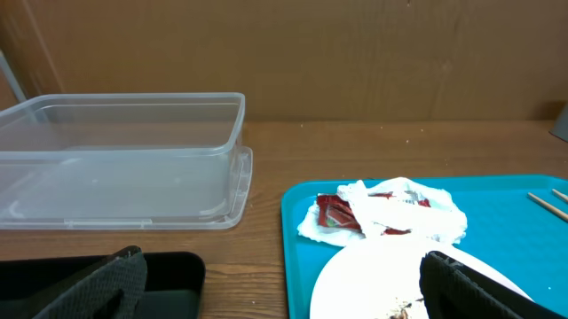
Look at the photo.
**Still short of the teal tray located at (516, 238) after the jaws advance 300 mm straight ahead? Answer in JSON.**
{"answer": false}

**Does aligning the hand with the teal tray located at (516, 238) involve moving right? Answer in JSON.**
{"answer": true}

